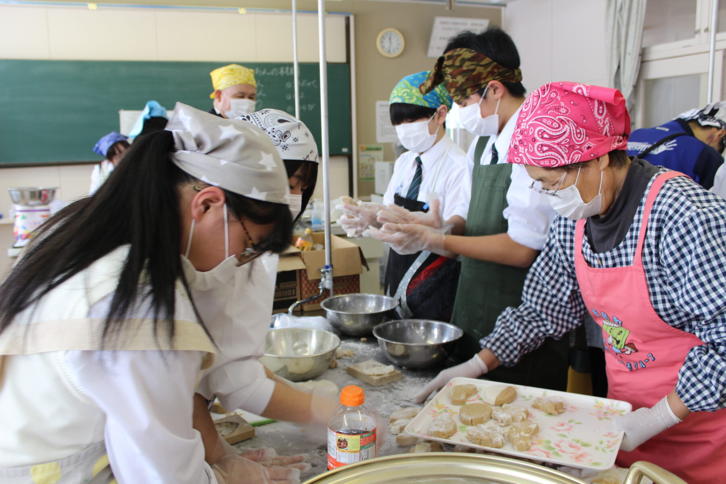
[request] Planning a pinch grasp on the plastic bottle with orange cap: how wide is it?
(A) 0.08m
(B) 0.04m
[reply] (A)
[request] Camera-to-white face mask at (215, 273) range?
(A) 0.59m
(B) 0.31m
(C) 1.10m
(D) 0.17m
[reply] (C)
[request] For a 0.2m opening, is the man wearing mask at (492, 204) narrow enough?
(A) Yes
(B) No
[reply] (B)
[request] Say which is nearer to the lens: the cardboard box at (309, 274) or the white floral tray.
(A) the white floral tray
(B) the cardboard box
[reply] (A)
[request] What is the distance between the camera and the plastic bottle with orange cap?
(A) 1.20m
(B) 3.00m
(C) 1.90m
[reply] (A)
